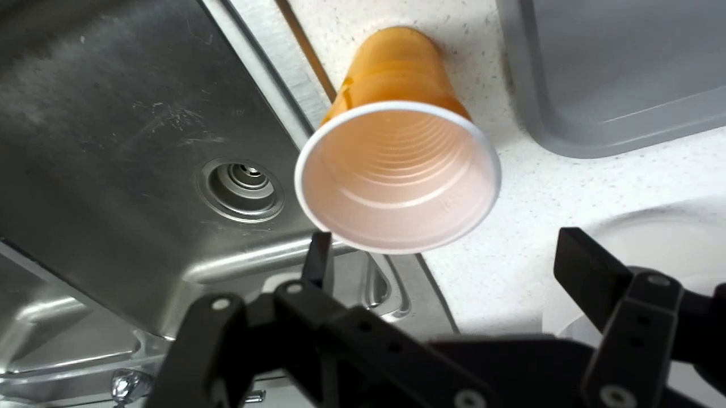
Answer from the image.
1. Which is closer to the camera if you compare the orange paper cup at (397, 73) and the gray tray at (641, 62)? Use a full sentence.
Of the orange paper cup at (397, 73) and the gray tray at (641, 62), the one in front from the camera's view is the orange paper cup.
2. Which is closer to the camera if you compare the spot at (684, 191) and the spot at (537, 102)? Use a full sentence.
Of the spot at (684, 191) and the spot at (537, 102), the one in front from the camera's view is the spot at (537, 102).
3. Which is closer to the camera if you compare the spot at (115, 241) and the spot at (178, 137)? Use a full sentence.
Of the spot at (115, 241) and the spot at (178, 137), the one in front from the camera's view is the spot at (178, 137).
